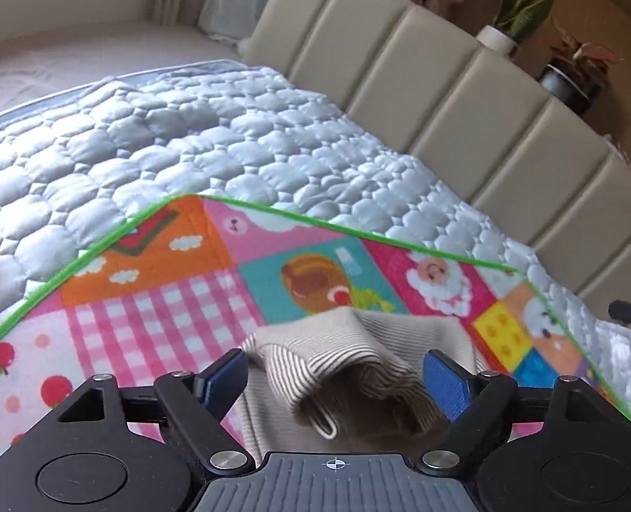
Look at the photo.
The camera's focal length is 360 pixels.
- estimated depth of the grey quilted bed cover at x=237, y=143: 22.2 inches
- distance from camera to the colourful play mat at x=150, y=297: 12.7 inches
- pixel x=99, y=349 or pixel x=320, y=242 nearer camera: pixel x=99, y=349
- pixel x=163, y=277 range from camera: 13.5 inches
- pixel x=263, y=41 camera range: 33.2 inches
